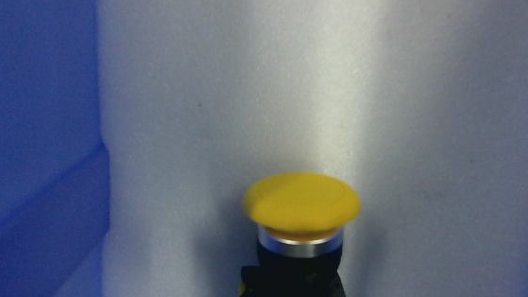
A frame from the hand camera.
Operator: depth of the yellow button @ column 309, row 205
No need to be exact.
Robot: 16 centimeters.
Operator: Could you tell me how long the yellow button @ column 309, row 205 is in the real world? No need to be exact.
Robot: 4 centimeters end to end.
